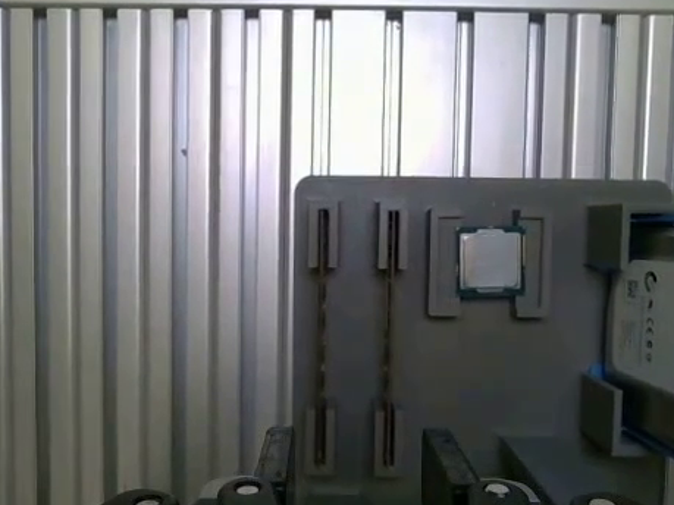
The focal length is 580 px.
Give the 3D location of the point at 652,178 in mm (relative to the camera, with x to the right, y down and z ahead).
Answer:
(174, -41, 325)

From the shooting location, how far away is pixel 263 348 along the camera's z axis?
0.326m

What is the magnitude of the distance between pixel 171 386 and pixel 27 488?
0.106m

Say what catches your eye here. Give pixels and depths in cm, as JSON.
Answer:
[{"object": "square processor chip", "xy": [489, 262], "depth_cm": 30.8}, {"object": "grey holder", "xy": [492, 394], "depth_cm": 32.2}, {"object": "nearer-to-middle ram stick", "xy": [386, 339], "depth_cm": 31.7}]

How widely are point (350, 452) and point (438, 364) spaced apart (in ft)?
0.228

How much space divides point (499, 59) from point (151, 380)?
0.265m

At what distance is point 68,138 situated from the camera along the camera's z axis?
0.322 metres

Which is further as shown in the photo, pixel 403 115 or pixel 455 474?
pixel 403 115

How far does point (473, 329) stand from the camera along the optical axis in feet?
1.050

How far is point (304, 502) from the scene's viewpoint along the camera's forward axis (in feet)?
1.044

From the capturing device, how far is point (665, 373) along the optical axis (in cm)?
26.3

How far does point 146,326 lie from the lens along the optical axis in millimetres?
325

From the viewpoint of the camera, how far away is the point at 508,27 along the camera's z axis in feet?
1.060

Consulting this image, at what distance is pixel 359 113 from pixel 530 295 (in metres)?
0.135

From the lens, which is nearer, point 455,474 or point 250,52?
point 455,474

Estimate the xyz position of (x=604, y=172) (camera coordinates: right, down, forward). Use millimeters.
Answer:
(147, -44, 324)

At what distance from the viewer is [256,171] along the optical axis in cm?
32.3
